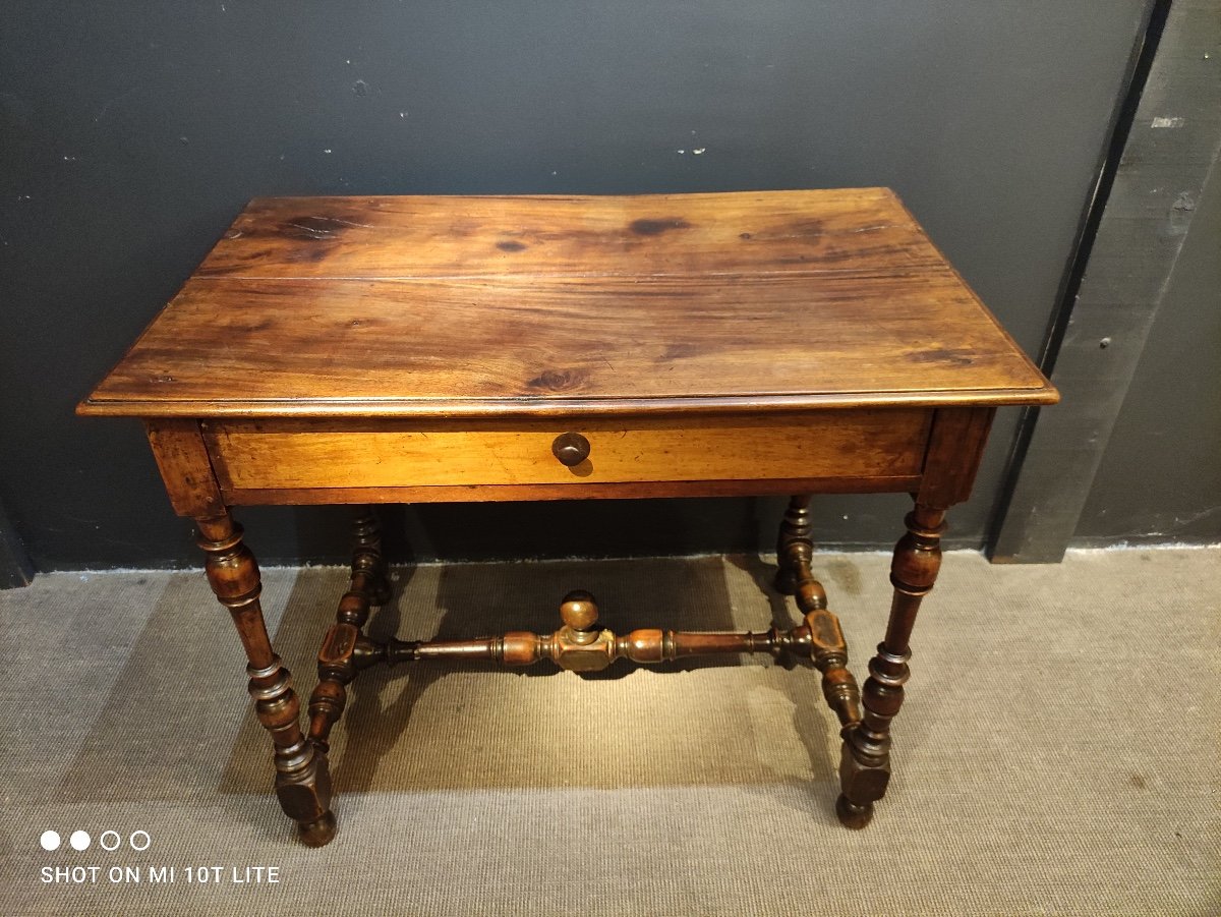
Question: Which one's further back, the spot at pixel (1125,697) or the table apron located at (543,476)?
Answer: the spot at pixel (1125,697)

Question: Which one's further back, the spot at pixel (163,44) or the table top located at (569,312)?
Answer: the spot at pixel (163,44)

Question: How far is the spot at pixel (529,406) from where the picture was taken?
Answer: 108 cm

Question: Need depth of the spot at pixel (251,347) from the camera.
Answer: 116 cm

